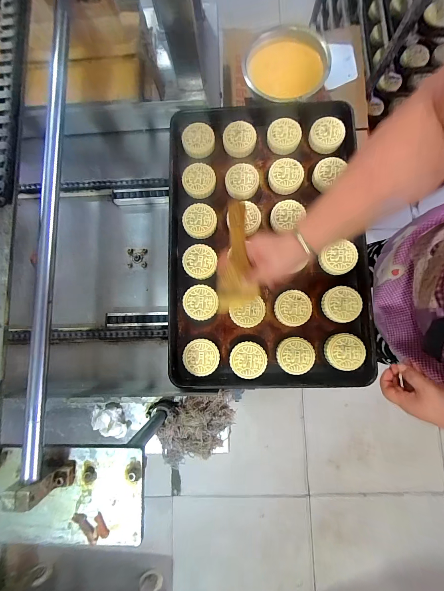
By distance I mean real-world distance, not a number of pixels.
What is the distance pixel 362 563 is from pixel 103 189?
167.5cm

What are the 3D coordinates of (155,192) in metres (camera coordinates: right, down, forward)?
(-0.150, -0.235, 0.566)

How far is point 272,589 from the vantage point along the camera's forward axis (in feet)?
3.376

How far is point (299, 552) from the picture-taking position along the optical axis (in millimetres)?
1021

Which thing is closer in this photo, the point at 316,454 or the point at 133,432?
the point at 133,432

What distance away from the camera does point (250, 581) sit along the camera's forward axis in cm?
104.8

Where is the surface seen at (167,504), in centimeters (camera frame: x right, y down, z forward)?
(-25.2, 96.0, 114.4)

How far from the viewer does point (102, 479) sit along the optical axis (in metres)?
0.308

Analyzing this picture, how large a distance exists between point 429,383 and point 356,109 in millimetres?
945

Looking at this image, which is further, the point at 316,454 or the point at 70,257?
the point at 316,454

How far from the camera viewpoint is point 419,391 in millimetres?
383

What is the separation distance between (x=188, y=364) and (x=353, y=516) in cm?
119.1

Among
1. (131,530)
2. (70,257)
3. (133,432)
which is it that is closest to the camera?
(131,530)

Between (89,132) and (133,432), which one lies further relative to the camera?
(89,132)

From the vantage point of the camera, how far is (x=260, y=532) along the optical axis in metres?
1.063

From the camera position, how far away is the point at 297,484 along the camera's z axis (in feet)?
3.570

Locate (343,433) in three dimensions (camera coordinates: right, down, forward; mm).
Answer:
(554, 628, 1136)

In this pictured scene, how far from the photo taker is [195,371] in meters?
0.487

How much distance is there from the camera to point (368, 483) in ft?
3.616

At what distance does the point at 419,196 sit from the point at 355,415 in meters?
1.131

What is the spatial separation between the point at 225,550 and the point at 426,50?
6.225ft

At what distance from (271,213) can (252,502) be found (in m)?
1.201

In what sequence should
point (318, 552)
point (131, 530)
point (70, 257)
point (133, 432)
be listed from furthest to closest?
point (318, 552) > point (70, 257) > point (133, 432) > point (131, 530)
